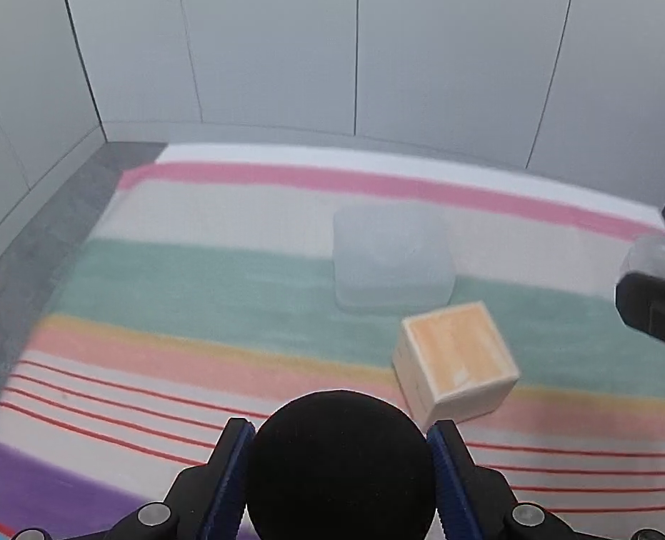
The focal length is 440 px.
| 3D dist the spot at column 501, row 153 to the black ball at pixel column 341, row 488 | 112.9 cm |
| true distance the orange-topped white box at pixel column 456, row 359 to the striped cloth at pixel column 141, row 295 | 22.3 cm |
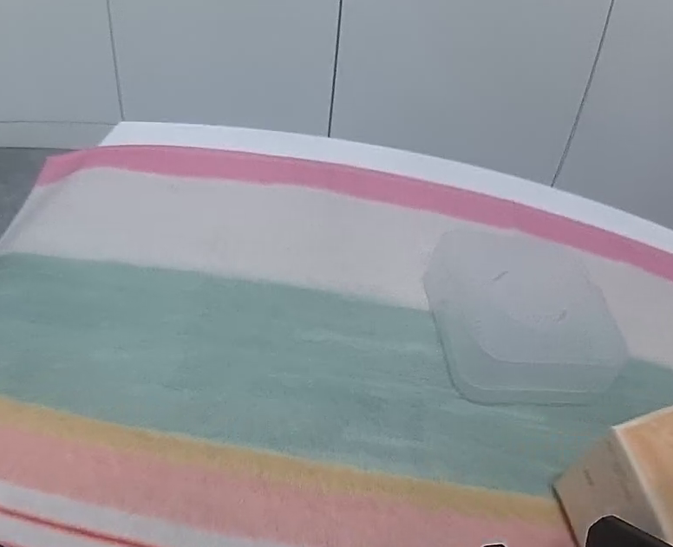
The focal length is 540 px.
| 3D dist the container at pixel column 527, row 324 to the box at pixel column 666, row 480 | 8.6 cm |
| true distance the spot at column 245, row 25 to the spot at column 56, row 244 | 85.6 cm |
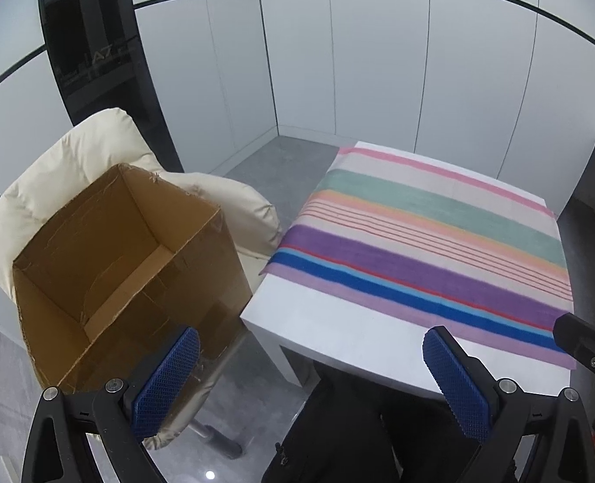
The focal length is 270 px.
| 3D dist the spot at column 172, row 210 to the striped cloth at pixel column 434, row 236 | 43.2 cm |
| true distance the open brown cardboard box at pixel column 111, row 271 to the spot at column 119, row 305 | 7.2 cm |
